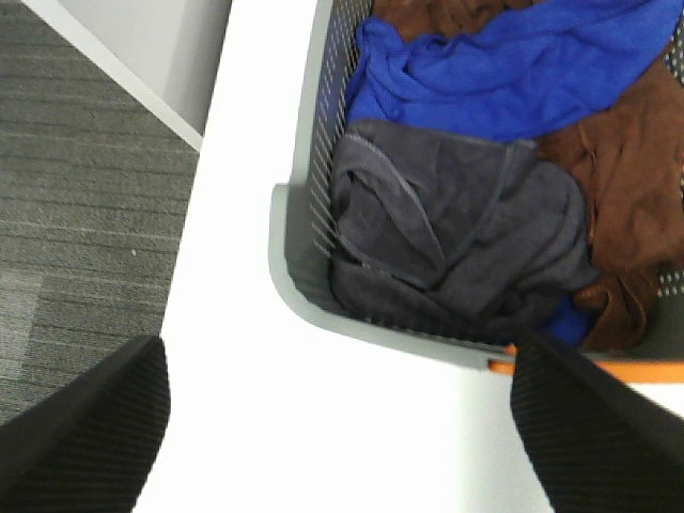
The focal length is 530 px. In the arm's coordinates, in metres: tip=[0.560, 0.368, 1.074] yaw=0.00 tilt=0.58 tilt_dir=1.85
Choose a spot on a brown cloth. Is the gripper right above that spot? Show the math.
Brown cloth: at (631, 182)
Spot straight below the gripper: (385, 352)
Error right in the image ≈ 0.165 m
Error up in the image ≈ 0.117 m
Image right, in the arm's axes = (cos(yaw), sin(yaw)) = (cos(0.00), sin(0.00)) = (1.000, 0.000)
Image up, in the arm's axes = (-sin(yaw), cos(yaw)) = (0.000, 1.000)
Move = error right × image right + error up × image up = 0.165 × (1.000, 0.000) + 0.117 × (0.000, 1.000) = (0.165, 0.117) m
Goal = tip + move = (0.560, 0.368) + (0.165, 0.117) = (0.725, 0.485) m
Length of the move = √(0.165² + 0.117²) = 0.202 m
Lined up (within 0.02 m)? 0.202 ≥ 0.02, so no
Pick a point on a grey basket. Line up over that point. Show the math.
Grey basket: at (294, 282)
Spot straight below the gripper: (385, 352)
Error right in the image ≈ -0.048 m
Error up in the image ≈ 0.035 m
Image right, in the arm's axes = (cos(yaw), sin(yaw)) = (cos(0.00), sin(0.00)) = (1.000, 0.000)
Image up, in the arm's axes = (-sin(yaw), cos(yaw)) = (0.000, 1.000)
Move = error right × image right + error up × image up = -0.048 × (1.000, 0.000) + 0.035 × (0.000, 1.000) = (-0.048, 0.035) m
Goal = tip + move = (0.560, 0.368) + (-0.048, 0.035) = (0.512, 0.403) m
Length of the move = √((-0.048)² + 0.035²) = 0.059 m
Already lined up (within 0.02 m)? 0.059 ≥ 0.02, so no
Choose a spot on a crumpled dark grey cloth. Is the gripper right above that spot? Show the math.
Crumpled dark grey cloth: at (460, 236)
Spot straight below the gripper: (385, 352)
Error right in the image ≈ 0.048 m
Error up in the image ≈ 0.083 m
Image right, in the arm's axes = (cos(yaw), sin(yaw)) = (cos(0.00), sin(0.00)) = (1.000, 0.000)
Image up, in the arm's axes = (-sin(yaw), cos(yaw)) = (0.000, 1.000)
Move = error right × image right + error up × image up = 0.048 × (1.000, 0.000) + 0.083 × (0.000, 1.000) = (0.048, 0.083) m
Goal = tip + move = (0.560, 0.368) + (0.048, 0.083) = (0.608, 0.451) m
Length of the move = √(0.048² + 0.083²) = 0.096 m
Lined up (within 0.02 m)? 0.096 ≥ 0.02, so no
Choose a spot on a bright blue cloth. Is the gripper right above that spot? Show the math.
Bright blue cloth: at (502, 75)
Spot straight below the gripper: (385, 352)
Error right in the image ≈ 0.087 m
Error up in the image ≈ 0.221 m
Image right, in the arm's axes = (cos(yaw), sin(yaw)) = (cos(0.00), sin(0.00)) = (1.000, 0.000)
Image up, in the arm's axes = (-sin(yaw), cos(yaw)) = (0.000, 1.000)
Move = error right × image right + error up × image up = 0.087 × (1.000, 0.000) + 0.221 × (0.000, 1.000) = (0.087, 0.221) m
Goal = tip + move = (0.560, 0.368) + (0.087, 0.221) = (0.647, 0.589) m
Length of the move = √(0.087² + 0.221²) = 0.238 m
Lined up (within 0.02 m)? 0.238 ≥ 0.02, so no
